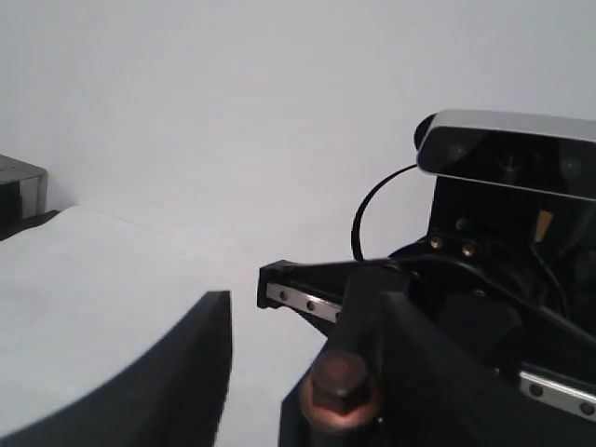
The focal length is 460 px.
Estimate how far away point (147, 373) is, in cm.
7.8
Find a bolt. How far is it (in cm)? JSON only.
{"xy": [340, 372], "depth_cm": 10.3}
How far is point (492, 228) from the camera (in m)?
0.20
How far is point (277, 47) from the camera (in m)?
0.64
